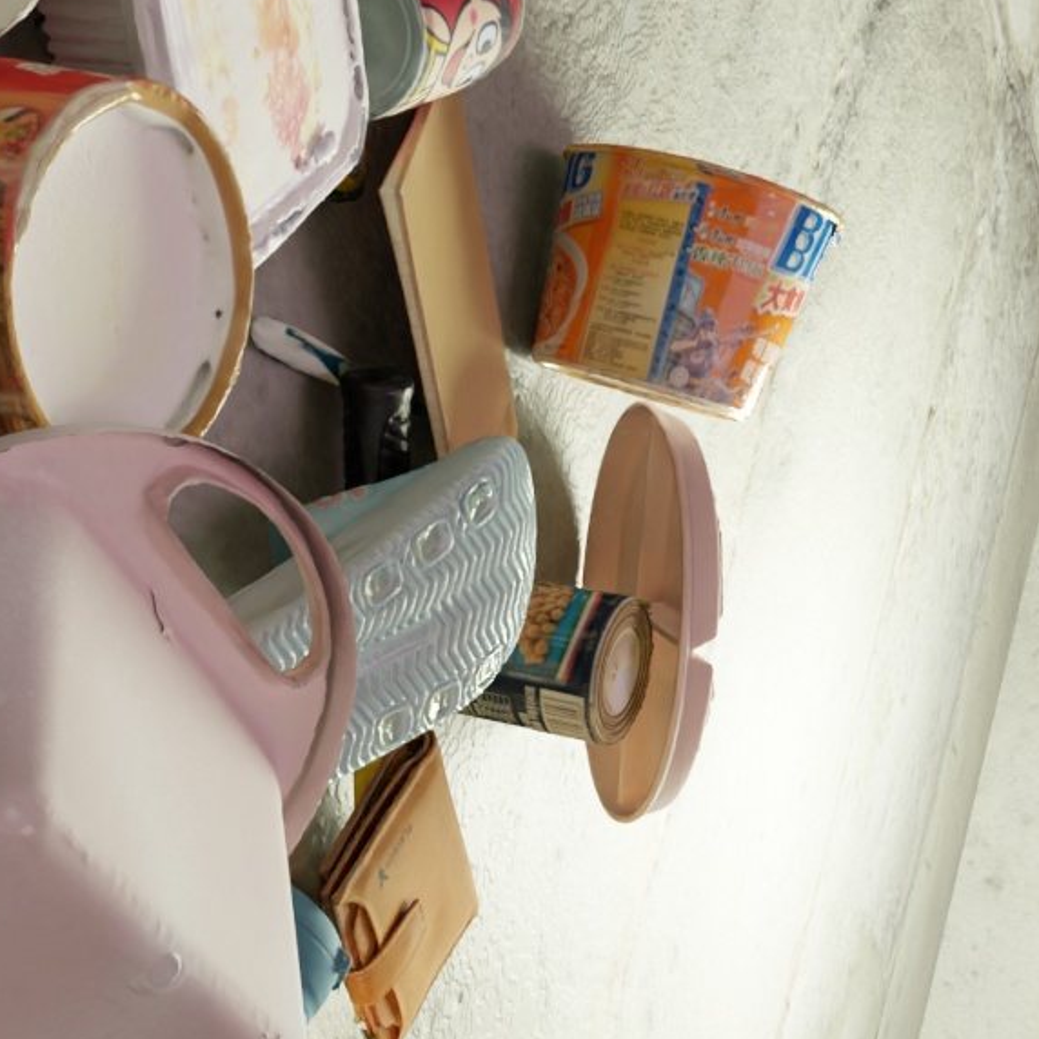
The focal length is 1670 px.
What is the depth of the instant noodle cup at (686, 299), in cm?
87.7
